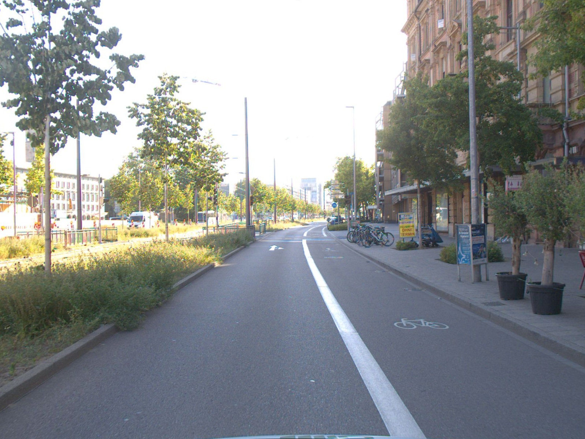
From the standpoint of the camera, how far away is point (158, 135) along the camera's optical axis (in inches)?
757

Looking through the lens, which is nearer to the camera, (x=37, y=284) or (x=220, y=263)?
(x=37, y=284)

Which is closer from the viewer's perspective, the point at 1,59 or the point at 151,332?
the point at 151,332

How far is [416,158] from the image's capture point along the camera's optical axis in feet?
88.9

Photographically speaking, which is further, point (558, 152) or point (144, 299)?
point (558, 152)

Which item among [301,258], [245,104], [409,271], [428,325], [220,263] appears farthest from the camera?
[245,104]

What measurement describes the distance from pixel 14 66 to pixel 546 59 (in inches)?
333

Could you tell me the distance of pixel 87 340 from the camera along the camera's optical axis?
6.88m

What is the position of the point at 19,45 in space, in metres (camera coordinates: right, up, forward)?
(-4.10, 2.49, 8.89)

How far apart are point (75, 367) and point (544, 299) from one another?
6583mm

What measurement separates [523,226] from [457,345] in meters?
4.07

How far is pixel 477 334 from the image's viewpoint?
811 centimetres

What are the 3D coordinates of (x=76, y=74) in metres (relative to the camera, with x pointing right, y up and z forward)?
(-3.47, 2.22, 9.51)

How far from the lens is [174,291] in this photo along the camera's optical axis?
35.1 feet

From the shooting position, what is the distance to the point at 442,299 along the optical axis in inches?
464

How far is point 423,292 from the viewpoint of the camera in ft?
42.0

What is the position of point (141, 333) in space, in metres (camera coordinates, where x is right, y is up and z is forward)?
(-2.00, -1.44, 7.84)

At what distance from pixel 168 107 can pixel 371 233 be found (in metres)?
14.6

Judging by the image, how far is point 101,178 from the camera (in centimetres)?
4090

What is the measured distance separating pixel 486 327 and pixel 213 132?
22.5 metres

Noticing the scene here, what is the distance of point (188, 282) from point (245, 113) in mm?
30580

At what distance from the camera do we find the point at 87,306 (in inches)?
323

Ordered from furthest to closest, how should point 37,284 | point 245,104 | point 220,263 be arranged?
point 245,104 > point 220,263 > point 37,284
